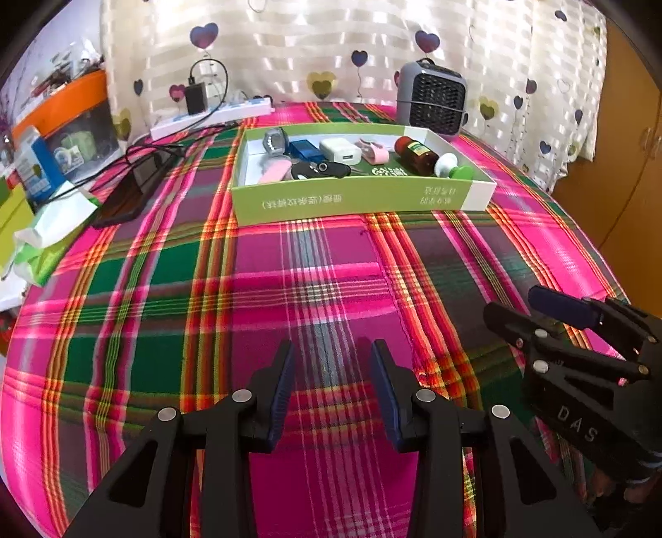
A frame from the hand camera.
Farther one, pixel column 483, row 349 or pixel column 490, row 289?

pixel column 490, row 289

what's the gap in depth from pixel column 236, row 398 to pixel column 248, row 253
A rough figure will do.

10 centimeters

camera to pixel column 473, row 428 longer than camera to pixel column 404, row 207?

nope

